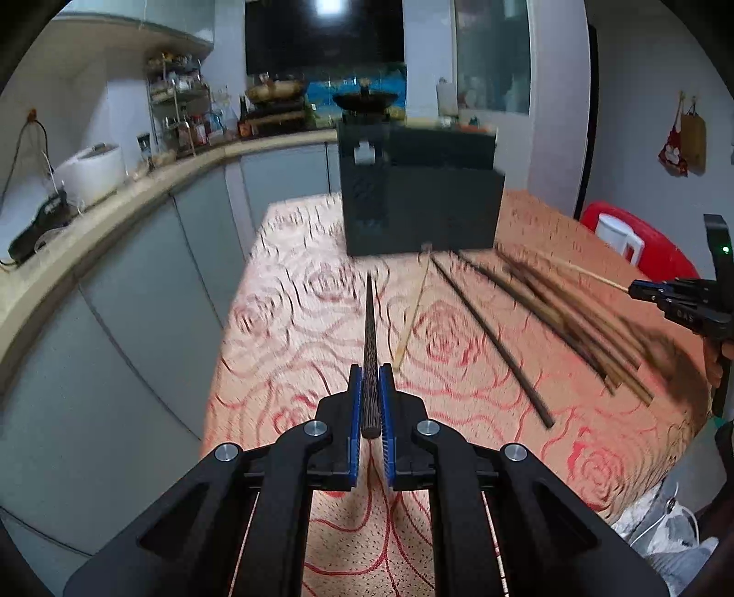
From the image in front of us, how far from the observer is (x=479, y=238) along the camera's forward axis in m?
0.36

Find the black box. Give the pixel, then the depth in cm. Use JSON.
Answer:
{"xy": [421, 193], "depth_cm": 31.2}

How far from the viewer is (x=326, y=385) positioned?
8.38 inches

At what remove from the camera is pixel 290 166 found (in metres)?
1.04

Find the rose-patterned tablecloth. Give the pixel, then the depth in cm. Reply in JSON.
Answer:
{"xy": [292, 293], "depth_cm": 30.9}

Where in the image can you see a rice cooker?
(90, 173)

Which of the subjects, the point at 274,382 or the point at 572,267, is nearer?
the point at 274,382

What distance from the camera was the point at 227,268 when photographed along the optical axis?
1.06 m

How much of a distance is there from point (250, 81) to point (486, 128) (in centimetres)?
132.0

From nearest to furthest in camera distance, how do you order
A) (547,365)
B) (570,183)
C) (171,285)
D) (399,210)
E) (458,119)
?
(547,365) → (399,210) → (171,285) → (570,183) → (458,119)

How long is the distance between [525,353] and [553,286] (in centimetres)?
14.0

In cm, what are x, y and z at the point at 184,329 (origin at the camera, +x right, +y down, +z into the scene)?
(-52.7, 7.2, 69.9)

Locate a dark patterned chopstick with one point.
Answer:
(369, 329)

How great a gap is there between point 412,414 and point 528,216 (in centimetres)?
56.2

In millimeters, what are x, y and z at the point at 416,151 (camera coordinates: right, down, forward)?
(64, -193, 318)

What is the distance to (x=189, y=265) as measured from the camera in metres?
0.75

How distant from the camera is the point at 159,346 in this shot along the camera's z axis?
565 mm

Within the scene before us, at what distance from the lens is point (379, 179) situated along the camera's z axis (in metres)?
0.30

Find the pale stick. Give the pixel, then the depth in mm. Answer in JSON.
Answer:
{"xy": [591, 275], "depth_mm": 324}

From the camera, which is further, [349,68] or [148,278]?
[349,68]

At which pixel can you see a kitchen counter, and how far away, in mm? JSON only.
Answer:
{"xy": [138, 193], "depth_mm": 473}

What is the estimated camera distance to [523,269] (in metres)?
0.33

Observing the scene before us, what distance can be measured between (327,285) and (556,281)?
29.5 cm
